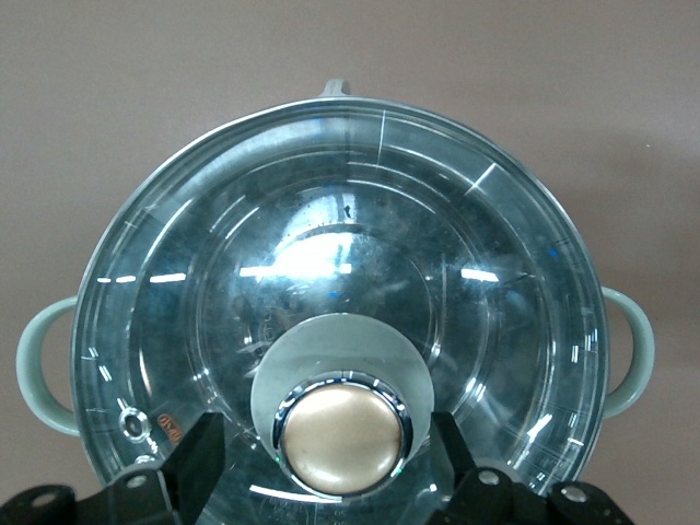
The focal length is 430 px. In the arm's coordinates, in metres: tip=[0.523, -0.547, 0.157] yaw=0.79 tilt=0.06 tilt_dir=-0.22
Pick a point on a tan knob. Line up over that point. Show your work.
Tan knob: pixel (338, 439)
Going straight down, the gripper lands at: (326, 427)
Offset right in the image ~ 0.005 m
Offset up in the image ~ 0.011 m (measured in the arm's xy plane; from this camera angle, the point appears below the landing spot)
Image right, in the arm's axes = (cos(yaw), sin(yaw)) = (cos(0.79), sin(0.79)) = (0.704, 0.710)
Image up, in the arm's axes = (-sin(yaw), cos(yaw)) = (-0.710, 0.704)
Move = offset right * image right + offset up * image up = 0.005 * (0.704, 0.710) + 0.011 * (-0.710, 0.704) = (-0.004, 0.011) m
Target = tip + move = (0.523, -0.547) + (-0.004, 0.011) = (0.519, -0.536) m
Distance to move = sqrt((-0.004)**2 + 0.011**2) = 0.012 m
Lined up before moving (within 0.02 m)? 0.012 < 0.02, so yes
